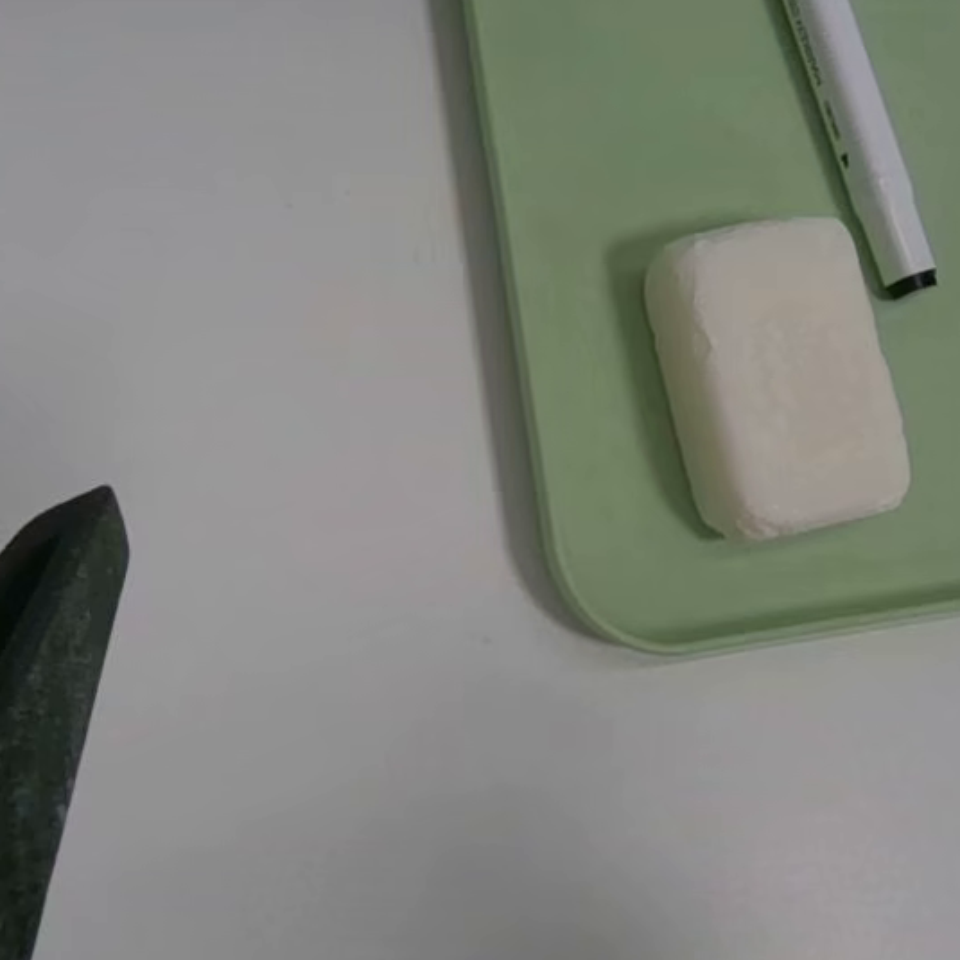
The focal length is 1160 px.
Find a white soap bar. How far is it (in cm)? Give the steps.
Pixel: (779, 381)
Opposite edges: (740, 226), (813, 527)
Apparent span = sqrt((813 - 740)^2 + (527 - 226)^2) = 310 px
Physical span: about 8.5 cm
Depth = focal length * physical span / apparent span = 1160 * 8.5 / 310 = 31.8 cm
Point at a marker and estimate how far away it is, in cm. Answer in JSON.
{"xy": [851, 76], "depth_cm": 34.6}
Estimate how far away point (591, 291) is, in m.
0.328
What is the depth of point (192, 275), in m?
0.298
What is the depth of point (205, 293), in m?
0.298
